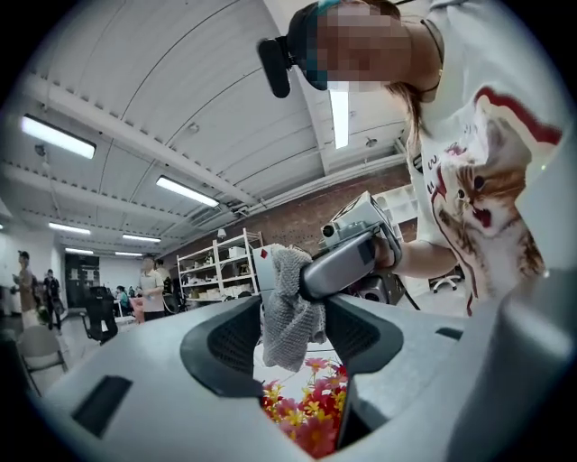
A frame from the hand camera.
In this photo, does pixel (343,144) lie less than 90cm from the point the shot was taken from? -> No
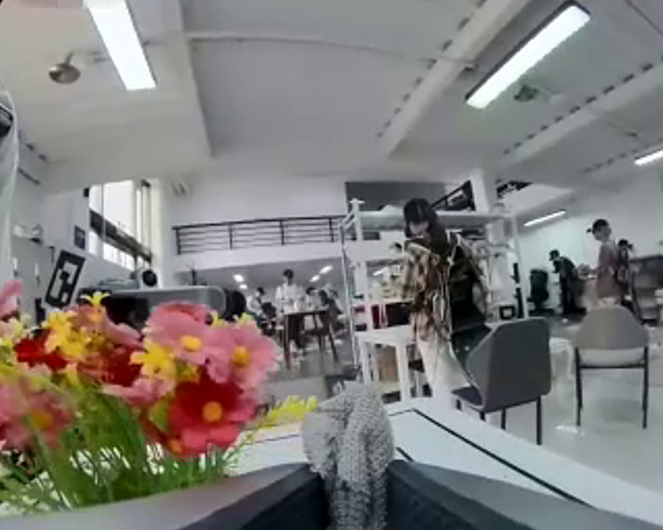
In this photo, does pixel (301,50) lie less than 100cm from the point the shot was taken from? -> No
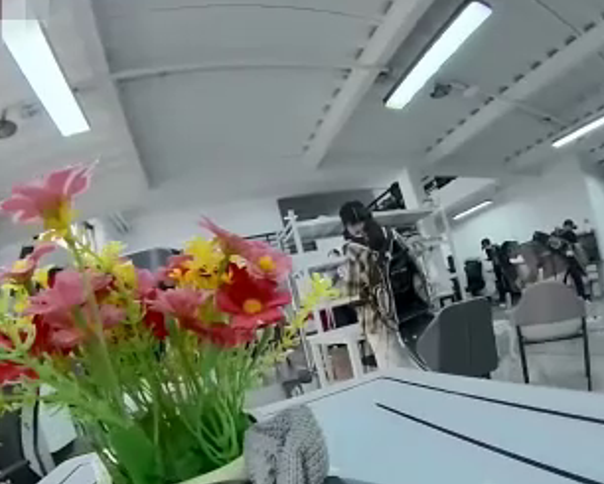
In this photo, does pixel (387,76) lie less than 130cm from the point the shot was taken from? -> No
